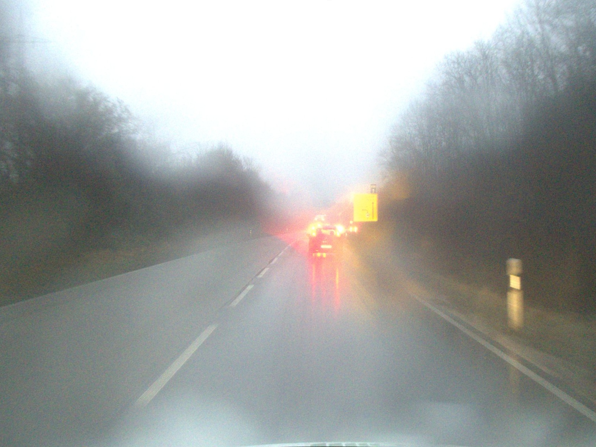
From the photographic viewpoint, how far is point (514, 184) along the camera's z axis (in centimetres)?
2187

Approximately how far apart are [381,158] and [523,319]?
157ft

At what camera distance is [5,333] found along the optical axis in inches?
334

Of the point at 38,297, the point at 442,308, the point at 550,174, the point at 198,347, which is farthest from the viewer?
the point at 550,174

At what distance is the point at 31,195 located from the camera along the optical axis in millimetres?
23744

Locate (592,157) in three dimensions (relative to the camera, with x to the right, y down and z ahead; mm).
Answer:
(9012, -1924, 17984)

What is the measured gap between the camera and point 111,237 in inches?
1130

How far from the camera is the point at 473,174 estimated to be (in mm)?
35555

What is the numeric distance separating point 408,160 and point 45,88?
3714 centimetres

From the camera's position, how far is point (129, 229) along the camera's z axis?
3318 cm

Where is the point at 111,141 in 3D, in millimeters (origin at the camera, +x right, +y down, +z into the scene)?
(-10104, -4240, 33245)

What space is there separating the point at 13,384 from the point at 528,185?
647 inches

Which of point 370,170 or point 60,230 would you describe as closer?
point 60,230

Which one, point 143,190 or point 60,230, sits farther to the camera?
point 143,190

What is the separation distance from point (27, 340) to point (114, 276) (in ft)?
30.2

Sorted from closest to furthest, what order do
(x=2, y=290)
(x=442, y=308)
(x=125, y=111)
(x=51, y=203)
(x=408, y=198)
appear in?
1. (x=442, y=308)
2. (x=2, y=290)
3. (x=51, y=203)
4. (x=125, y=111)
5. (x=408, y=198)

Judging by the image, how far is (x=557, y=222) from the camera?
687 inches

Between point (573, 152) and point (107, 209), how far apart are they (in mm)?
22565

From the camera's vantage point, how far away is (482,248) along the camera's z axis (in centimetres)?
2819

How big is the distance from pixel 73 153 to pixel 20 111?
16.3ft

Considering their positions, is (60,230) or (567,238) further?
(60,230)

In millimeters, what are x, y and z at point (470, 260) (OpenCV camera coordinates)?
(8168, 1683, 28117)

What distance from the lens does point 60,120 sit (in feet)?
87.1
